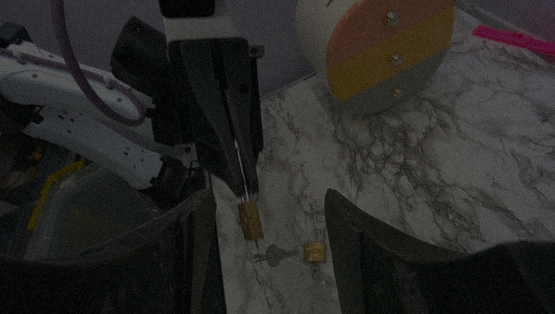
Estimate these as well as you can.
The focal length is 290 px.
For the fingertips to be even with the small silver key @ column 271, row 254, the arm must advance 116 mm.
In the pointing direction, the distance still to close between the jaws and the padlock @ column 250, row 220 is 7 mm.
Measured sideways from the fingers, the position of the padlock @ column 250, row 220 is 13 mm left.
